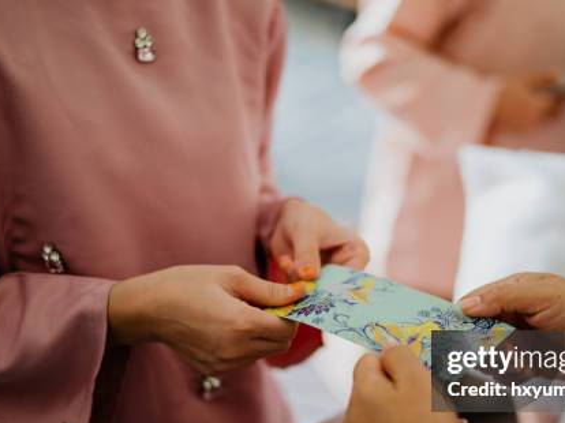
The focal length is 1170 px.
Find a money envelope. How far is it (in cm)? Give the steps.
Pixel: (381, 311)
Edge pixels: (269, 309), (512, 330)
Size in pixels = sqrt((512 - 269)^2 + (330 - 309)^2) = 244 px
Physical size ≈ 16.0 cm
Depth = focal length * physical size / size in pixels = 1170 * 16.0 / 244 = 76.7 cm
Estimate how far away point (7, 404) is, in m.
0.788
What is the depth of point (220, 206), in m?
0.829
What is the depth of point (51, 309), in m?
0.759
